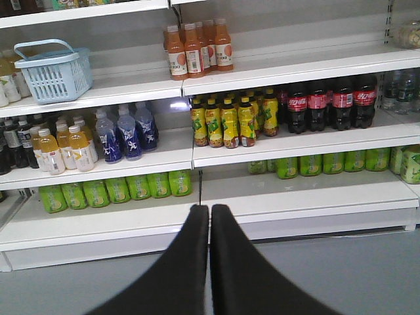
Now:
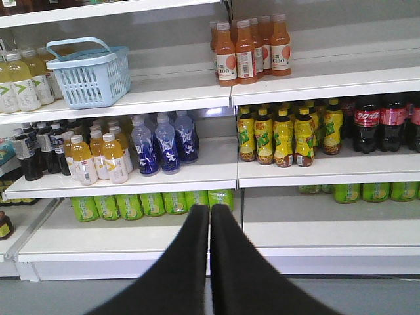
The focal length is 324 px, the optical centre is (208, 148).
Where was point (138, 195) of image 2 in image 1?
[104, 184]
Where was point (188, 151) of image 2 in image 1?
[148, 140]
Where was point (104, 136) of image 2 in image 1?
[70, 128]
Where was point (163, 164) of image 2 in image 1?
[126, 152]
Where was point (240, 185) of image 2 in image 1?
[195, 165]
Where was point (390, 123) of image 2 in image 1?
[315, 107]
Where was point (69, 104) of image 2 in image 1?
[36, 99]
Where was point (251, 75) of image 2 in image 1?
[199, 70]
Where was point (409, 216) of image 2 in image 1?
[337, 185]
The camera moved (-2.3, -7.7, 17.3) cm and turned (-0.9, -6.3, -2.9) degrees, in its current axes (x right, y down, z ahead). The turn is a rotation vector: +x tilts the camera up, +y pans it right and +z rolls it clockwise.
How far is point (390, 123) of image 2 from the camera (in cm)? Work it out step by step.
Same point in image 1: (315, 107)
Lens distortion: small
Corrected for the turn = (315, 107) rotated by (0.9, 6.3, 2.9) degrees = (359, 107)
Disparity in x = 359 - 390 = -31 px
Pixels from centre = 359 - 208 = 151 px
Depth = (focal length * move right - pixels from centre * move ahead) / disparity = (324 * (-2.3) - 151 * 17.3) / (-31) = (-745.2 - 2612.3) / (-31) = -3357.5 / (-31) = 108.3 cm
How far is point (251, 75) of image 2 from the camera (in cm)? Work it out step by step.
Same point in image 1: (199, 70)
Lens distortion: small
Corrected for the turn = (199, 70) rotated by (0.9, 6.3, 2.9) degrees = (239, 65)
Disparity in x = 239 - 251 = -12 px
Pixels from centre = 239 - 208 = 31 px
Depth = (focal length * move right - pixels from centre * move ahead) / disparity = (324 * (-2.3) - 31 * 17.3) / (-12) = (-745.2 - 536.3) / (-12) = -1281.5 / (-12) = 106.8 cm
